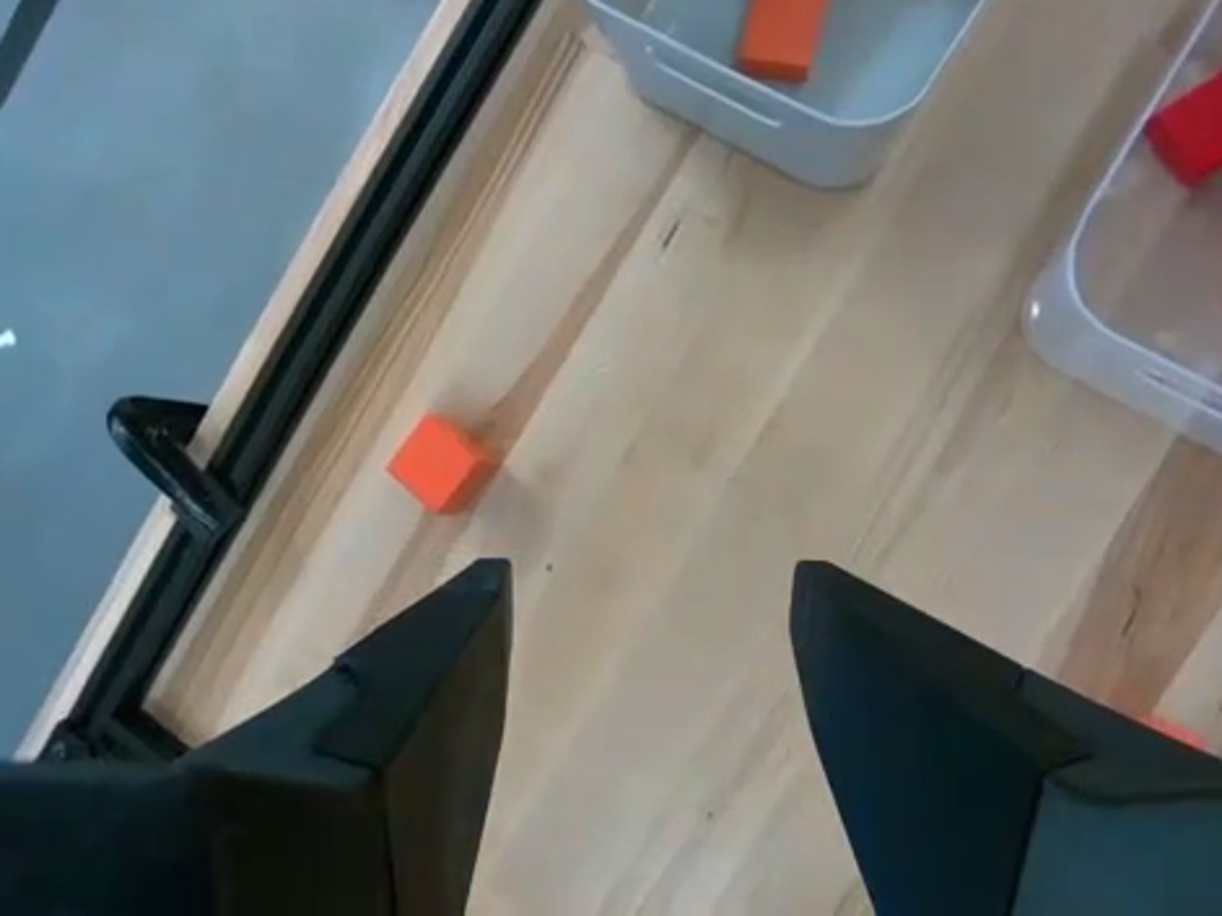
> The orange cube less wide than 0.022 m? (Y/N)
N
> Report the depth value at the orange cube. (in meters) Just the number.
0.351
